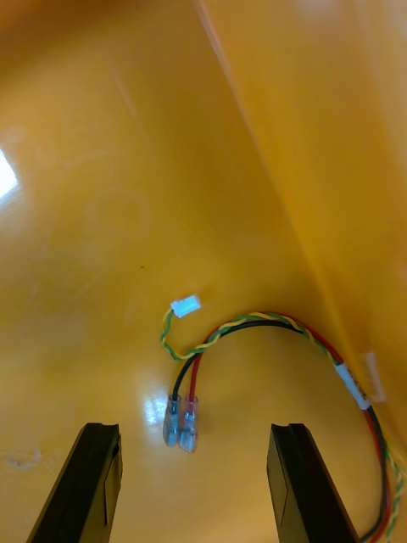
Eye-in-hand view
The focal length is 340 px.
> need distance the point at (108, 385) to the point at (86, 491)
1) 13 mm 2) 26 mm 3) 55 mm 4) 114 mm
3
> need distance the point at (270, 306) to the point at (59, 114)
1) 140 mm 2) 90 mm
2
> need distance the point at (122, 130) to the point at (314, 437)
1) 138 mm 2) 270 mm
1
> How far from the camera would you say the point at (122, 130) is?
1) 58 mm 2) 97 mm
2
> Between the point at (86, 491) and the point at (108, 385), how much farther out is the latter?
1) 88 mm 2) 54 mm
2
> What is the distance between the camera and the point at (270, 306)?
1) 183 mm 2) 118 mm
2
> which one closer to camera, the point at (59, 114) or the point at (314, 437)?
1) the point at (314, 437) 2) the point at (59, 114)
2
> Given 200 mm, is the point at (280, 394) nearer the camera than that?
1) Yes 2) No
1
